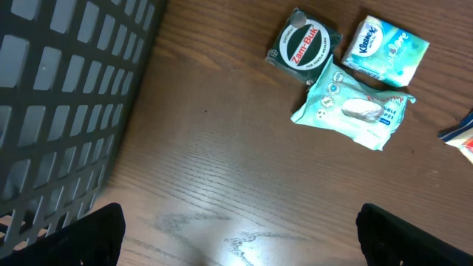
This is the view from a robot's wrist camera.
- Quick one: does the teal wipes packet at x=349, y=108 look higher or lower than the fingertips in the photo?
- The teal wipes packet at x=349, y=108 is higher in the photo.
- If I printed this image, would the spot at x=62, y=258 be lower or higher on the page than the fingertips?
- In the image, the spot at x=62, y=258 appears lower than the fingertips.
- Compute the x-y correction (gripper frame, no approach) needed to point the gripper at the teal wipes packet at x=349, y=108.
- Move 12.6 cm right and 2.2 cm down.
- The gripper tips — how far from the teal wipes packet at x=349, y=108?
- I'd put it at 22.7 cm.
